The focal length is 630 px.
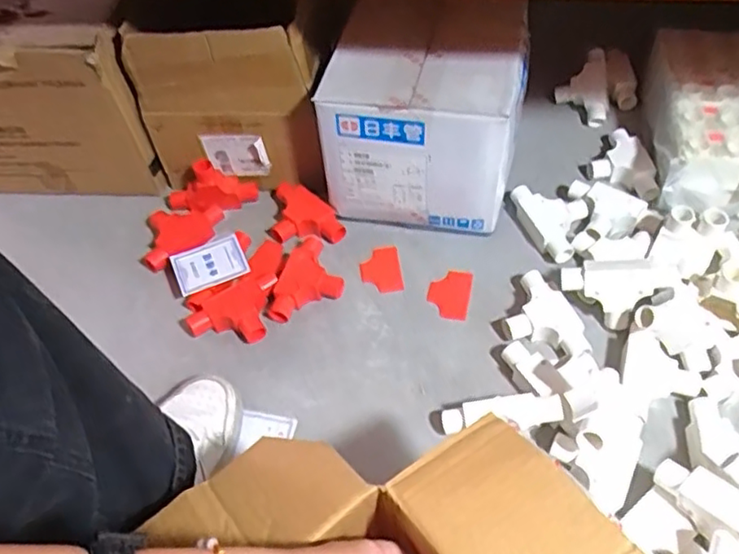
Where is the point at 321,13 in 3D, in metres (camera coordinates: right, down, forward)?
(-0.049, -0.270, 0.644)

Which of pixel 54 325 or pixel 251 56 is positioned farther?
pixel 251 56

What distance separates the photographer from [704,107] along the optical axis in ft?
2.34

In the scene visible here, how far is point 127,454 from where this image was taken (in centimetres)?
41.9

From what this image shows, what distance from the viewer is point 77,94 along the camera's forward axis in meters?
0.67

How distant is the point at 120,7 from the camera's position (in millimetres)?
603

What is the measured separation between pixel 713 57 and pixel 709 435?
0.47 m

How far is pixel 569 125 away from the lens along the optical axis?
33.71 inches

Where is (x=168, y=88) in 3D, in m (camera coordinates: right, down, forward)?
(-0.219, -0.205, 0.685)

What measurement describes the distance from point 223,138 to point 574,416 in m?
0.50

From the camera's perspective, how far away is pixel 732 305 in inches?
24.77

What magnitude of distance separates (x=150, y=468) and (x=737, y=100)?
0.71m

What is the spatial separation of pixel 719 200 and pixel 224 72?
564mm

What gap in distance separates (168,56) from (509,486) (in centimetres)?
52.4

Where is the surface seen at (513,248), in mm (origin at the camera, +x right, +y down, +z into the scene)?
(166, -32, 726)

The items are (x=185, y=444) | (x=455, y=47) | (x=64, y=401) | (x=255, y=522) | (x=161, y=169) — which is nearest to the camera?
(x=64, y=401)

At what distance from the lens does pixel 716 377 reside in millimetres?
597

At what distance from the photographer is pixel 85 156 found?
0.75m

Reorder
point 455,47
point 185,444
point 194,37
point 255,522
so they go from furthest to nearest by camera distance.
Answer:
1. point 455,47
2. point 194,37
3. point 185,444
4. point 255,522

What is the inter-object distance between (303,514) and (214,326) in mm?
322

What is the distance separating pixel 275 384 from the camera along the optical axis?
0.67 metres

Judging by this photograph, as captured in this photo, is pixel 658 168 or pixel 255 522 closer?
pixel 255 522

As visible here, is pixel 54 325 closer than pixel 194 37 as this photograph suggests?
Yes
